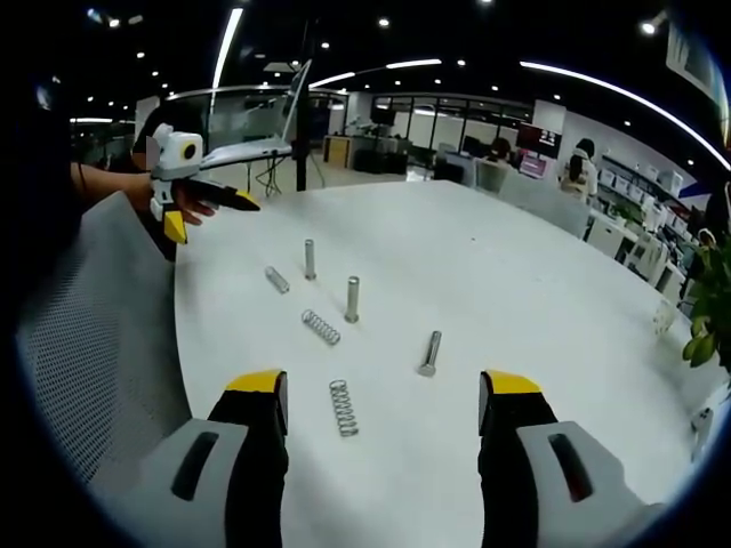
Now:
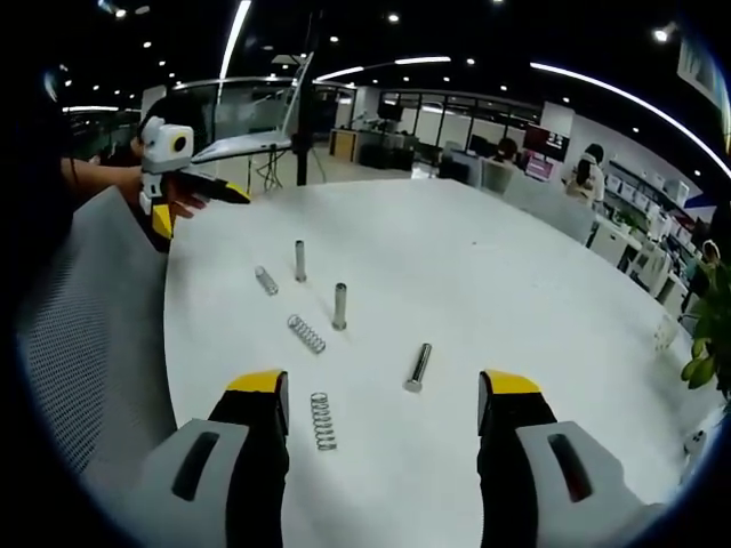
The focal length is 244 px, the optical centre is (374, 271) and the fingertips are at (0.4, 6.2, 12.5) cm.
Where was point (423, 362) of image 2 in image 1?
[434, 348]
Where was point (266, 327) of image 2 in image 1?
[278, 324]
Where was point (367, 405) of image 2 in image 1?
[383, 391]
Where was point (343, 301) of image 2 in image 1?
[355, 295]
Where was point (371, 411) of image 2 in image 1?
[388, 396]
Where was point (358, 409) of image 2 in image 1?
[375, 395]
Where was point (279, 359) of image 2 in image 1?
[292, 353]
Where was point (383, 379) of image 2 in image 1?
[395, 367]
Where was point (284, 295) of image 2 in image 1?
[296, 292]
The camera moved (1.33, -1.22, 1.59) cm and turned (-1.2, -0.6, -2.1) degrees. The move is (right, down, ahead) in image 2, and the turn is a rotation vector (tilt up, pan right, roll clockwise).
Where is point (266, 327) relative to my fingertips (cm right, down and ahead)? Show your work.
In image 1: (278, 324)
Lens distortion: too large to triangulate
Depth by eye ~ 25.1 cm
Right of the camera ~ -12.2 cm
Down from the camera ~ 6.2 cm
From the fingertips = (right, down, depth) - fingertips = (-12.2, 6.2, 25.1) - (0.4, 6.2, 12.5) = (-12.6, 0.0, 12.6) cm
If I closed now, would that point be between the fingertips? no
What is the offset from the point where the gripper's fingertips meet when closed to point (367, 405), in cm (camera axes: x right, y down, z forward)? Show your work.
In image 1: (383, 391)
Lens distortion: too large to triangulate
Depth by eye ~ 19.3 cm
Right of the camera ~ -0.7 cm
Down from the camera ~ 11.9 cm
From the fingertips = (right, down, depth) - fingertips = (-0.7, 11.9, 19.3) - (0.4, 6.2, 12.5) = (-1.1, 5.7, 6.8) cm
If I closed now, would that point be between the fingertips? no
